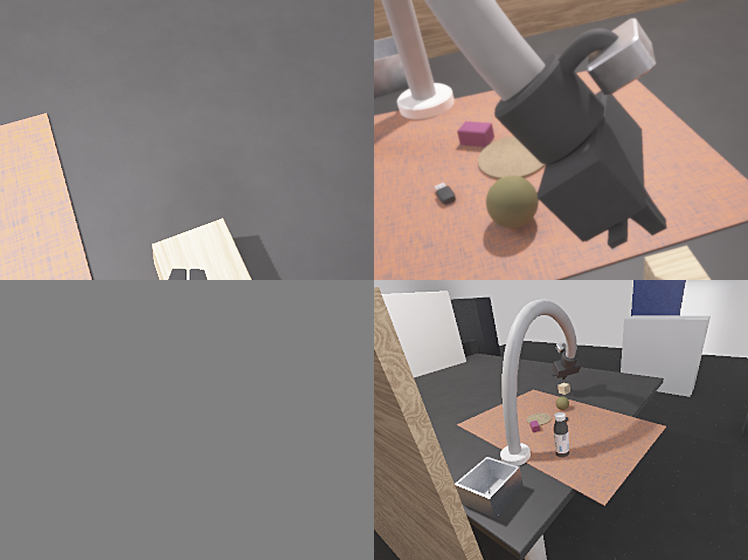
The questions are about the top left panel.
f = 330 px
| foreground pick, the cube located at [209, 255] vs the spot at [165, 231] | the cube located at [209, 255] |
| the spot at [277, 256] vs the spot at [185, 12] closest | the spot at [277, 256] |
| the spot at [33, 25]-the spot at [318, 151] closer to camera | the spot at [318, 151] |
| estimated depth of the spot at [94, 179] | 23.6 centimeters |
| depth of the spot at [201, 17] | 34.3 centimeters |
